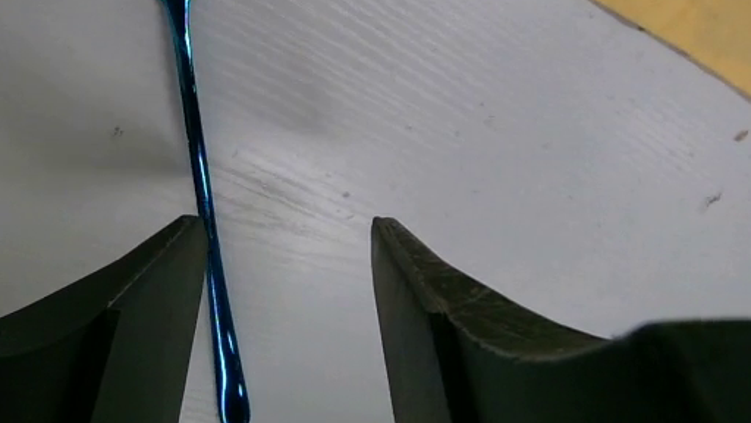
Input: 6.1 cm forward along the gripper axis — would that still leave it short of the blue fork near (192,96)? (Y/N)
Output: N.
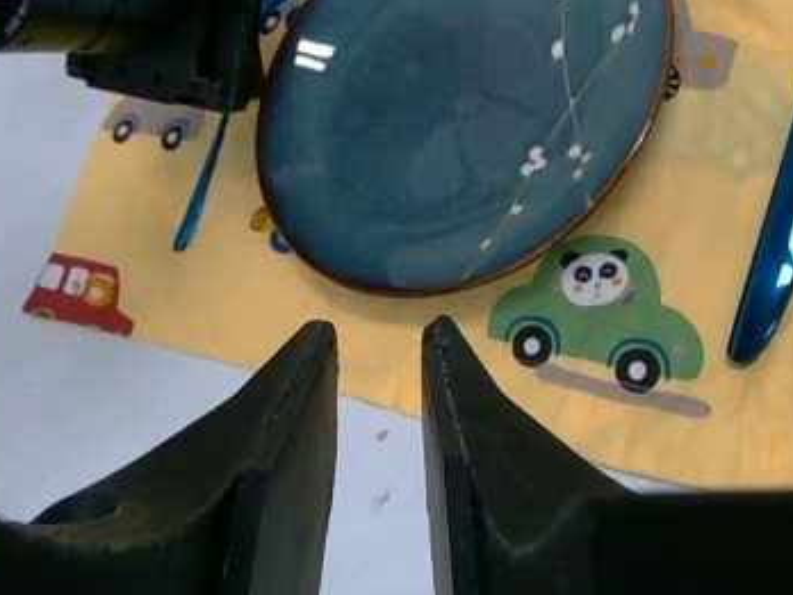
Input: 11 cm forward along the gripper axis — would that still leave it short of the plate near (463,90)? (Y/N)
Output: Y.
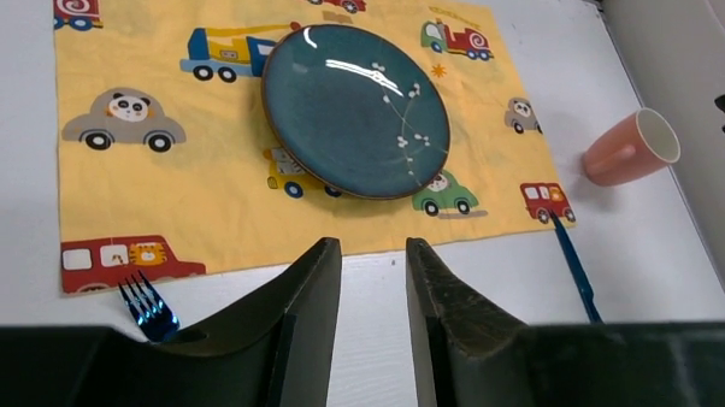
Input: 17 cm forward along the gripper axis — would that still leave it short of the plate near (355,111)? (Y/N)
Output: Y.
